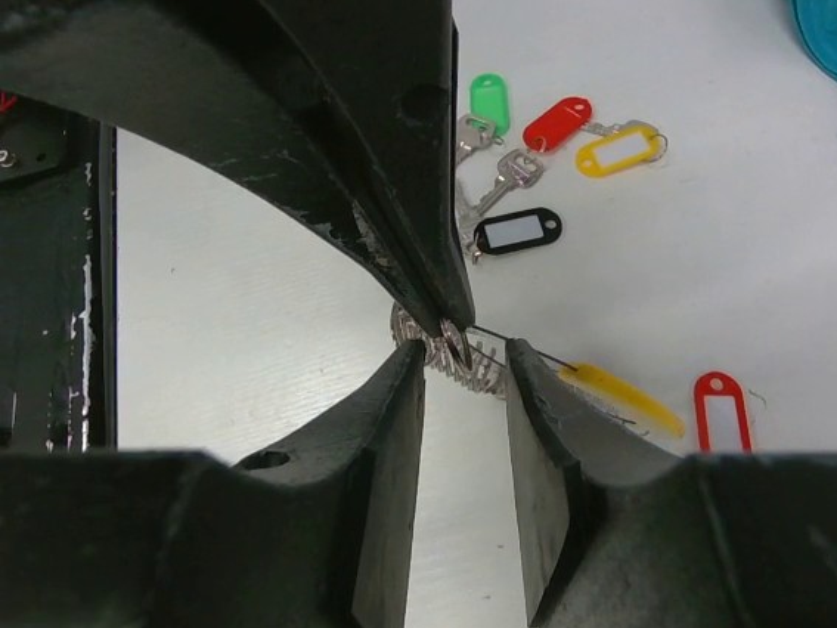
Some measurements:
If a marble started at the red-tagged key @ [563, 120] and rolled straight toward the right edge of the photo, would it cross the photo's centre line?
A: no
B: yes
A
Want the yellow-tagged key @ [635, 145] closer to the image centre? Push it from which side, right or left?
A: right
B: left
A
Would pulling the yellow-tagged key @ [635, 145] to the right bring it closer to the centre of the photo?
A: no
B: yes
A
